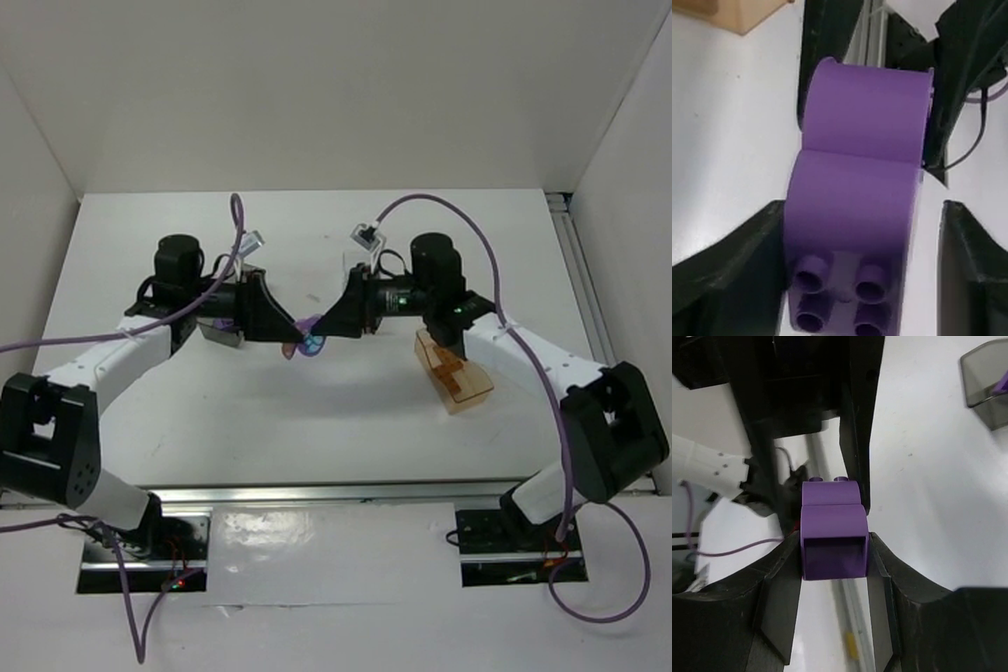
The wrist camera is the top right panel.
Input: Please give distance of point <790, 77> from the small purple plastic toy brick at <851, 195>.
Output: 0.368 meters
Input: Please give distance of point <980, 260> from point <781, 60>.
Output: 0.410 meters
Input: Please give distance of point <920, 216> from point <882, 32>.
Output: 0.227 meters
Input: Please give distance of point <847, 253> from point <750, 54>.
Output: 0.355 meters
